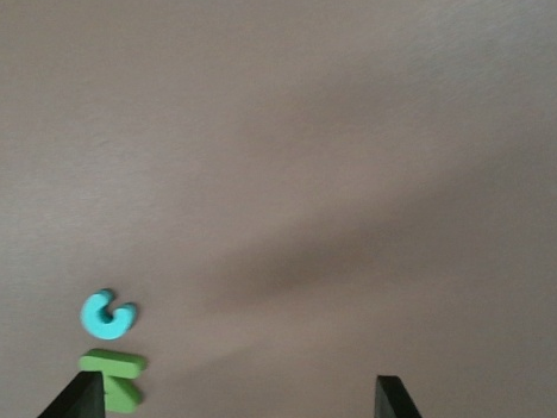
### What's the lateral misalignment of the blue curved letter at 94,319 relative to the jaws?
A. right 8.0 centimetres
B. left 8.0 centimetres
B

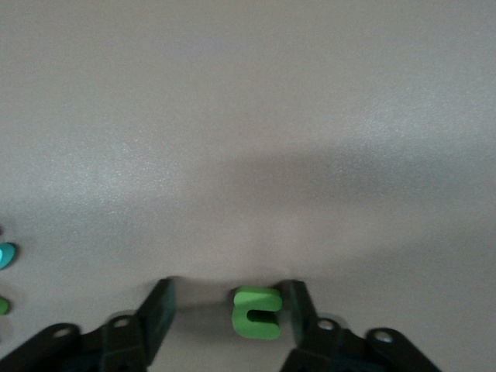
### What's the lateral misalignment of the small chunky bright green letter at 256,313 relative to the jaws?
right 1.4 centimetres

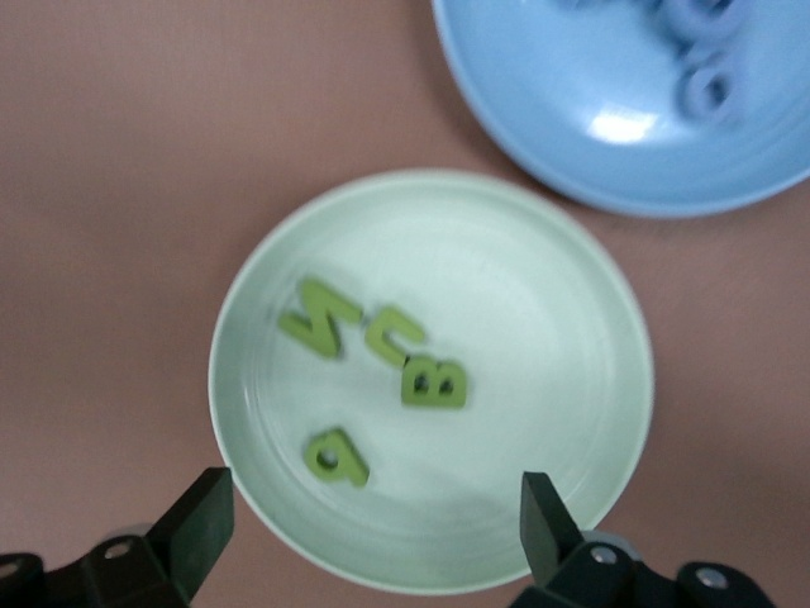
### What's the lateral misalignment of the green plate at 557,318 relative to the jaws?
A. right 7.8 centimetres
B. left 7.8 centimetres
A

